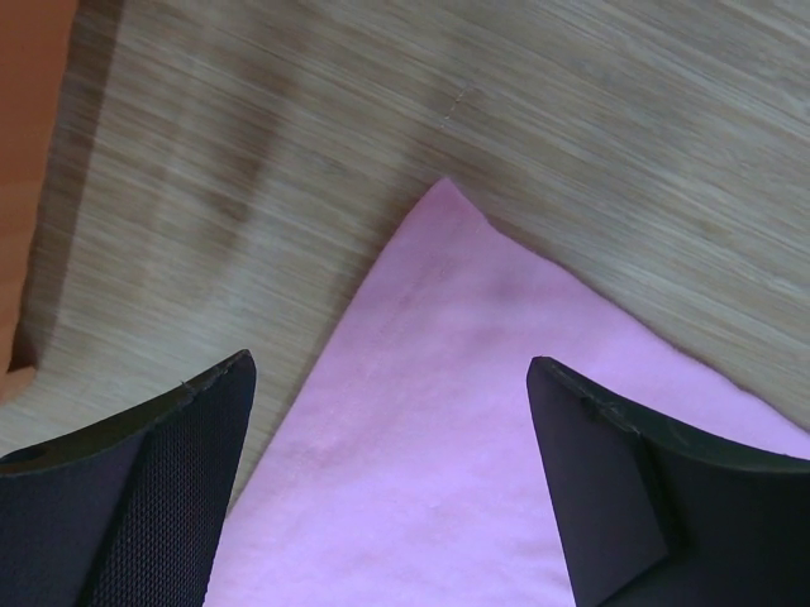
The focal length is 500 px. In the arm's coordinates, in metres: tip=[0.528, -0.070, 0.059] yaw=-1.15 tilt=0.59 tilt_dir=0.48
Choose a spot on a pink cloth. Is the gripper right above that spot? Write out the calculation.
Pink cloth: at (398, 492)
Spot straight below the gripper: (400, 323)
Gap right in the picture ≈ -0.002 m
Gap up in the picture ≈ -0.078 m
Picture right, in the arm's axes = (cos(yaw), sin(yaw)) = (cos(-1.15), sin(-1.15)) = (0.408, -0.913)
Picture up, in the arm's axes = (-sin(yaw), cos(yaw)) = (0.913, 0.408)
Move = gap right × picture right + gap up × picture up = -0.002 × (0.408, -0.913) + (-0.078) × (0.913, 0.408) = (-0.072, -0.030) m
Target = tip + move = (0.528, -0.070) + (-0.072, -0.030) = (0.456, -0.100) m
Distance to move = √((-0.072)² + (-0.030)²) = 0.078 m
Lined up (within 0.02 m)? 0.078 ≥ 0.02, so no
